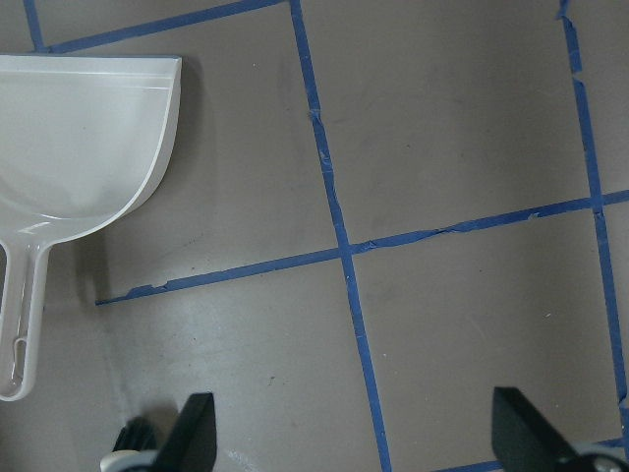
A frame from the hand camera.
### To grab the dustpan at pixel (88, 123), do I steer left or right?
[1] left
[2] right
1

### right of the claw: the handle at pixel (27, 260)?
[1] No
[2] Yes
1

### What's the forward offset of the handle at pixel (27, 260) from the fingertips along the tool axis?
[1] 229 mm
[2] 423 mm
1

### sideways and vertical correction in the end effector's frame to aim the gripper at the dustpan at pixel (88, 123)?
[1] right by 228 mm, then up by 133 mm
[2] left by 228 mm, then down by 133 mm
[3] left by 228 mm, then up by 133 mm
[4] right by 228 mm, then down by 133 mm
3

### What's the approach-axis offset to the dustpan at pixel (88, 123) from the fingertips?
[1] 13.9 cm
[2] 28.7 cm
2

